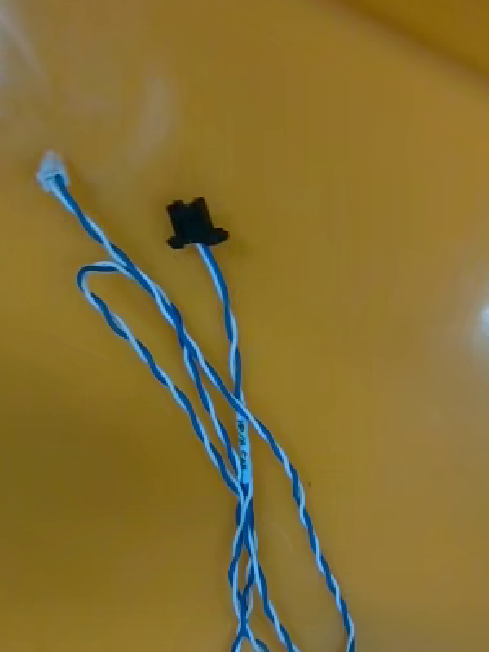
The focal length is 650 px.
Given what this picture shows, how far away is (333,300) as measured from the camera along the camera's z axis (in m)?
0.156

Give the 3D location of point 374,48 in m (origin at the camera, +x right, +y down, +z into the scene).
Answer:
(0.029, -0.062, 0.148)

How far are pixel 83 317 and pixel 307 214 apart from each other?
0.058 m

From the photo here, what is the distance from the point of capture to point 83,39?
0.486 ft

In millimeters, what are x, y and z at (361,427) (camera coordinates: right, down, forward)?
(30, 26, 161)

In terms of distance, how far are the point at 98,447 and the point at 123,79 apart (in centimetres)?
8.7

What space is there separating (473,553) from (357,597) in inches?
1.33

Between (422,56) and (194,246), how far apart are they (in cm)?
6.7

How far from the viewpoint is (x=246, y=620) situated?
169 millimetres

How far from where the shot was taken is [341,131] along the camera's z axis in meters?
0.150

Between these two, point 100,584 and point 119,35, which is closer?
point 119,35

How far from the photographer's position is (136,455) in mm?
163

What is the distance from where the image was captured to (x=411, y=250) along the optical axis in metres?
0.155

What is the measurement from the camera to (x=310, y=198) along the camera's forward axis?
0.501 feet

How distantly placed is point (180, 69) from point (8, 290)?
2.53 inches

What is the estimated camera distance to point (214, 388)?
0.159 m

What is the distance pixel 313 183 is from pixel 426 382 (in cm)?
5.6

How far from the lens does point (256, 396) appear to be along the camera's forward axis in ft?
0.525

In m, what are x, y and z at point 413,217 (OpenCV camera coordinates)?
(0.040, -0.025, 0.153)
